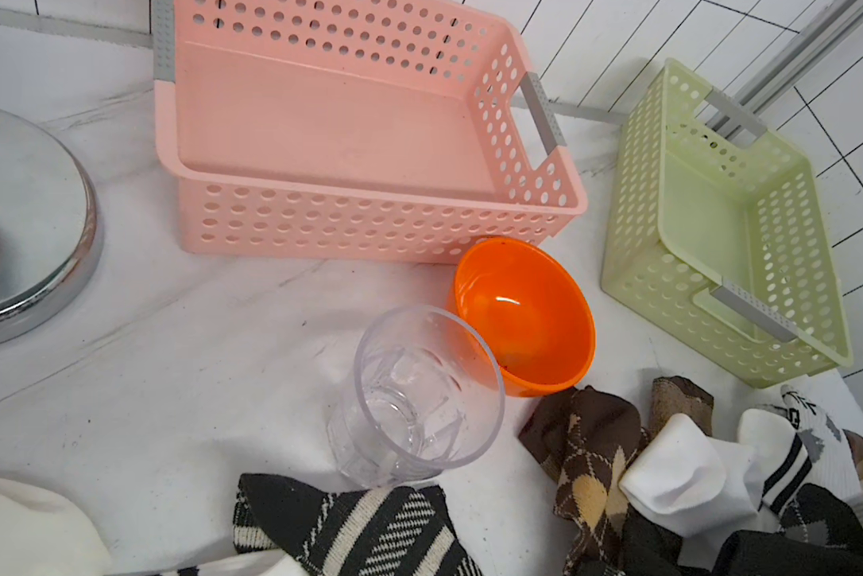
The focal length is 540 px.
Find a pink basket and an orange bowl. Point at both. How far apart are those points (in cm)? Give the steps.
Pink basket: pixel (339, 137), depth: about 44.1 cm
Orange bowl: pixel (519, 299), depth: about 40.7 cm
Offset in the image plane: about 18.8 cm
Depth offset = 44.1 - 40.7 = 3.4 cm
Distance = sqrt(offset in the image plane^2 + depth offset^2) = sqrt(18.8^2 + 3.4^2) = 19.1 cm
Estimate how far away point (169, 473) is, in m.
0.284
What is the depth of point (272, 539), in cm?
25.2
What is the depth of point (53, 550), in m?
0.236
